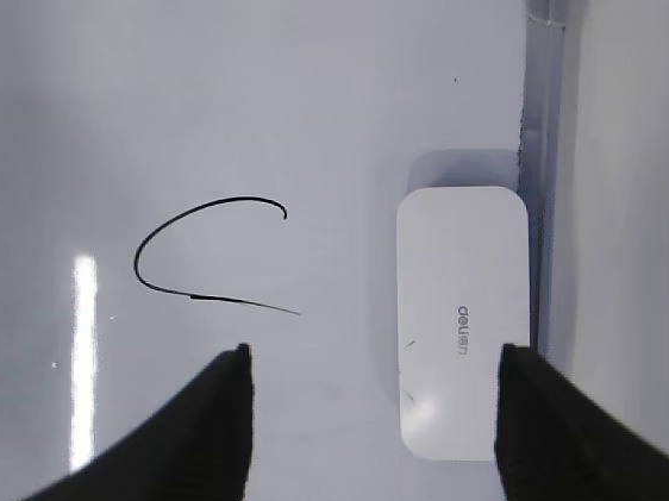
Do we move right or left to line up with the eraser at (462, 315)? Right
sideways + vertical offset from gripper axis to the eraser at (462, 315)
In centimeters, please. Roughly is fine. Right by 4 centimetres, down by 6 centimetres
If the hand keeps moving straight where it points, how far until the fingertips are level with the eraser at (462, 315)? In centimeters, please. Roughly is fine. 14 centimetres
